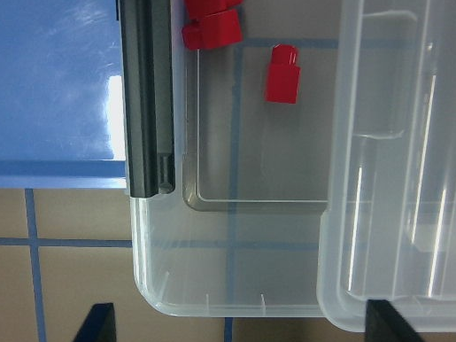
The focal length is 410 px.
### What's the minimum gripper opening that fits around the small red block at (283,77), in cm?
3.0 cm

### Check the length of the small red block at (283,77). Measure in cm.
5.7 cm

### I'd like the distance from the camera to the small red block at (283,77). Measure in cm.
41.2 cm

